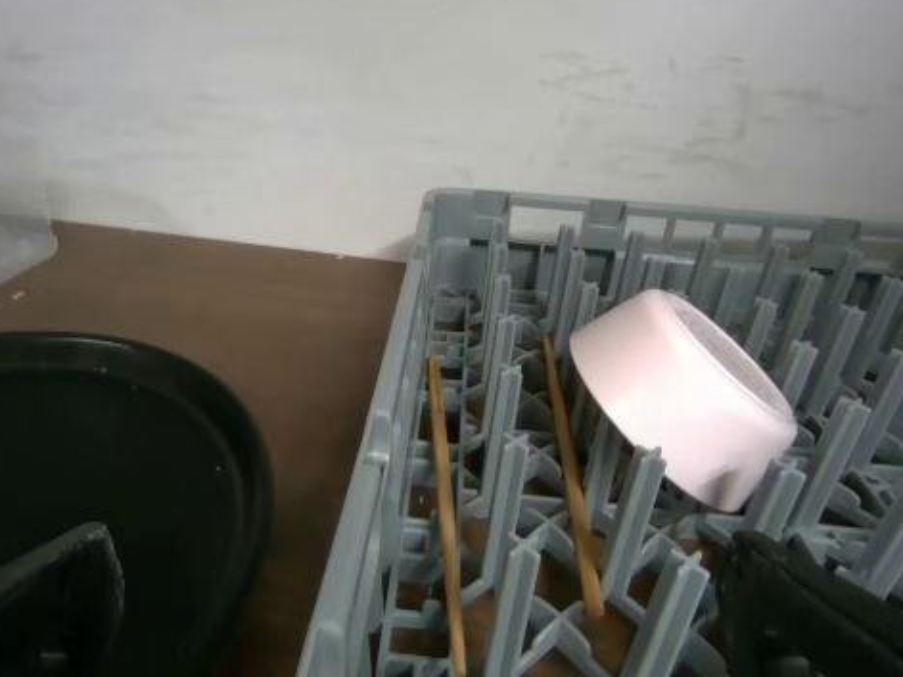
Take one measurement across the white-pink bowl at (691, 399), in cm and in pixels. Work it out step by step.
Physical size ~ 10.1 cm
Opposite edges: (601, 316), (763, 468)
Size in pixels = sqrt((763 - 601)**2 + (468 - 316)**2) = 222 px
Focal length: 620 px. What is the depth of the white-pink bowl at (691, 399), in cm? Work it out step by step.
Depth = focal length * physical size / size in pixels = 620 * 10.1 / 222 = 28.2 cm
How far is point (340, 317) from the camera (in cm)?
54.7
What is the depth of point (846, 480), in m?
0.361
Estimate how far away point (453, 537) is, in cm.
29.2
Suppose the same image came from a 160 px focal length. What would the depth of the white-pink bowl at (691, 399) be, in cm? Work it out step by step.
Depth = focal length * physical size / size in pixels = 160 * 10.1 / 222 = 7.3 cm
